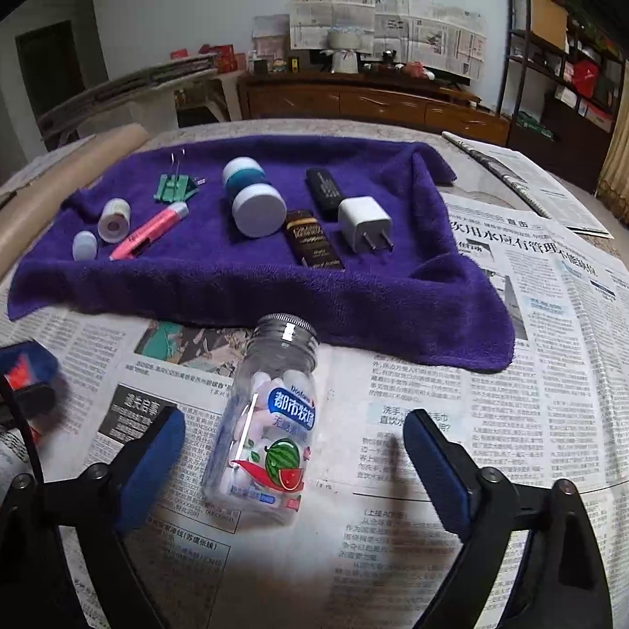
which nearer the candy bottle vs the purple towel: the candy bottle
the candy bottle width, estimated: 3 cm
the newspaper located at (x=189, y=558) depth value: 9 cm
